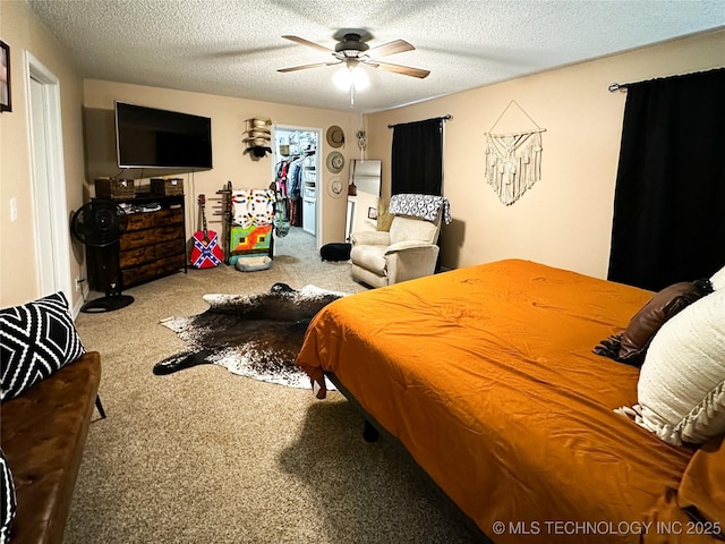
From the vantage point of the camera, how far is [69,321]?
5.91 feet

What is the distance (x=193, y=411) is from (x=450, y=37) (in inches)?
122

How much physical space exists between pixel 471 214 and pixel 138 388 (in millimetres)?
3914

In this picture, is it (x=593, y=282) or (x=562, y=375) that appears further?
(x=593, y=282)

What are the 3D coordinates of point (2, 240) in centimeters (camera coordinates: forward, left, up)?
(200, 183, 16)

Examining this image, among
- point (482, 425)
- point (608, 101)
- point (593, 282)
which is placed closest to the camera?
point (482, 425)

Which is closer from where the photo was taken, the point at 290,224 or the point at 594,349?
the point at 594,349

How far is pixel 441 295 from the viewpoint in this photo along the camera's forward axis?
2.22 m

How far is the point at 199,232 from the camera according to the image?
5.40 m

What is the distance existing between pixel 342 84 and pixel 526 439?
2950mm

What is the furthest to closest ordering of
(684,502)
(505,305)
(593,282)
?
(593,282), (505,305), (684,502)

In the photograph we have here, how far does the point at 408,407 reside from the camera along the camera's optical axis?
1411 millimetres

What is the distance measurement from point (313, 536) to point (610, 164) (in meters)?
3.59

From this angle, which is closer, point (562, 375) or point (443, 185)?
point (562, 375)

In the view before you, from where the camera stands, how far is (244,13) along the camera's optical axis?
257 centimetres

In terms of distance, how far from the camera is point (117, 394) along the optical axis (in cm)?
232

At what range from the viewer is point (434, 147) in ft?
17.0

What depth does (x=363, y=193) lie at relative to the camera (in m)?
6.13

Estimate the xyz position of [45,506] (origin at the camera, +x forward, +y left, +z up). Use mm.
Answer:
(1028, 828, -612)

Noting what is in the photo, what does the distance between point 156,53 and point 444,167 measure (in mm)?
3372

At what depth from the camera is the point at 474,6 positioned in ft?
7.89

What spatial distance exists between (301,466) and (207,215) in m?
4.51

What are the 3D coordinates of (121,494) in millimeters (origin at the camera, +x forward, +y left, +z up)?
(1616, 989, -915)
